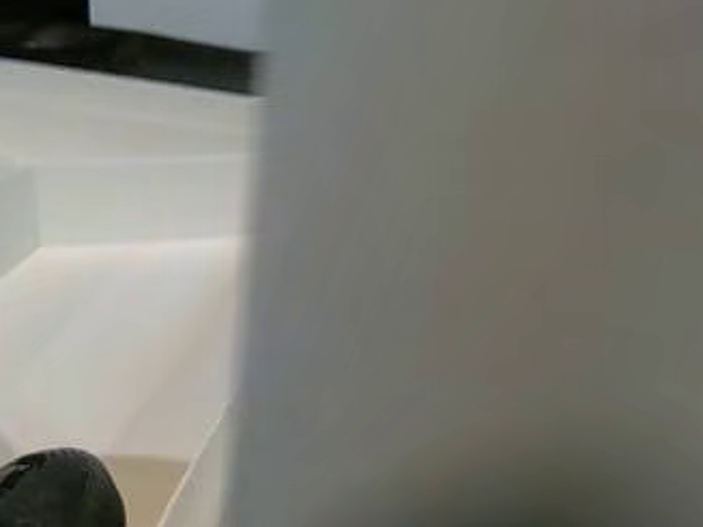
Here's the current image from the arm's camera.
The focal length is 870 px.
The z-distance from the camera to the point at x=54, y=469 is 3.4 inches.
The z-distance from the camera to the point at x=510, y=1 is 2.6 inches.
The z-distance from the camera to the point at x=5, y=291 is 11.3 inches.
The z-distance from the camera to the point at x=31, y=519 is 2.9 inches.
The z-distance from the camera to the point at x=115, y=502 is 3.6 inches.
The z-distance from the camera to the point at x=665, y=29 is 2.5 inches.
